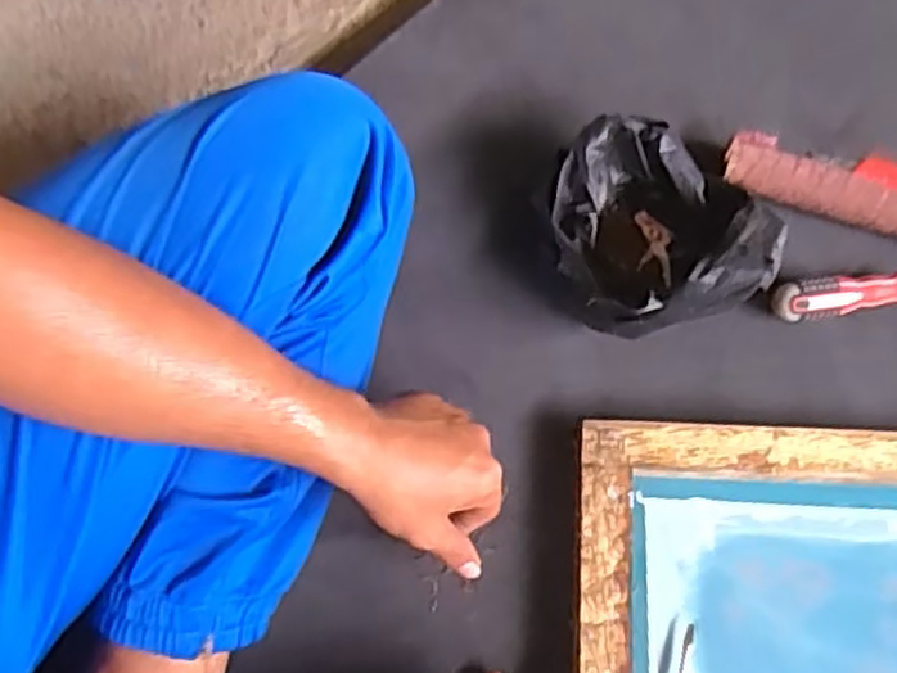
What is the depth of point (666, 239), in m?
0.60
